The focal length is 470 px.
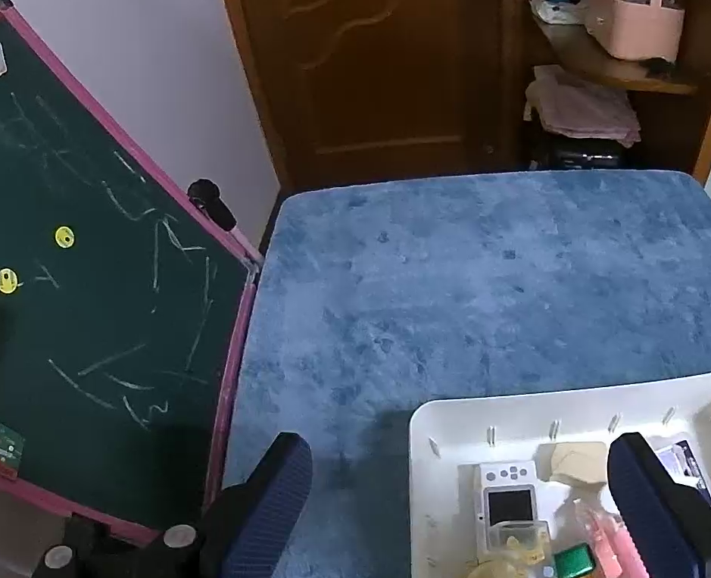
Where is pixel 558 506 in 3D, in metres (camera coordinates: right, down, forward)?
(0.174, 0.195, 0.354)

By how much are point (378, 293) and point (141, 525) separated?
1.374 feet

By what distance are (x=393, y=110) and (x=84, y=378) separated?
4.418 ft

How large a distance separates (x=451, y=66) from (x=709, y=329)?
1.24 m

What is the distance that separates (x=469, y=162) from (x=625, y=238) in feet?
3.88

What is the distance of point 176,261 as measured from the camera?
0.68 meters

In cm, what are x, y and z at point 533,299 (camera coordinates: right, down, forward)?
(20.3, 1.1, 50.8)

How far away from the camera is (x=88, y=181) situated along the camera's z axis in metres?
0.56

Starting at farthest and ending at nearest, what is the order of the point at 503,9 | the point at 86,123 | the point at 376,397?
the point at 503,9
the point at 86,123
the point at 376,397

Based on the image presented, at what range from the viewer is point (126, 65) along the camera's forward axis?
86.4cm

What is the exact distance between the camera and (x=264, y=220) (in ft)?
5.50

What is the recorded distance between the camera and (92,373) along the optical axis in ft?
1.65

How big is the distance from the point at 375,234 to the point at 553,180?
0.911 ft

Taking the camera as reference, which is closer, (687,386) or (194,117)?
(687,386)

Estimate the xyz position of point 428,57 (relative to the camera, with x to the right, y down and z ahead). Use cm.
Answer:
(20.2, -75.3, 136.8)

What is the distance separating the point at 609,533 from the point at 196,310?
0.62 meters

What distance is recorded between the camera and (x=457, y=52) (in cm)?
133.9

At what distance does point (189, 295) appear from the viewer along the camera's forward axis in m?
0.69

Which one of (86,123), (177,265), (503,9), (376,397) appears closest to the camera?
(376,397)

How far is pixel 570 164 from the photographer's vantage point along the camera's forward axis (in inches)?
44.77

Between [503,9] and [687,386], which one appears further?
[503,9]

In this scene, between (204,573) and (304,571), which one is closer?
(204,573)

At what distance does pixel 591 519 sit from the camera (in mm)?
317
